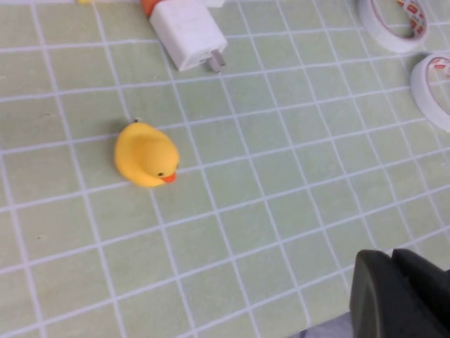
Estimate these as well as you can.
Operator: Width across the yellow duck at (145, 156), please.
1: 10 cm
2: 5 cm
Robot: 2
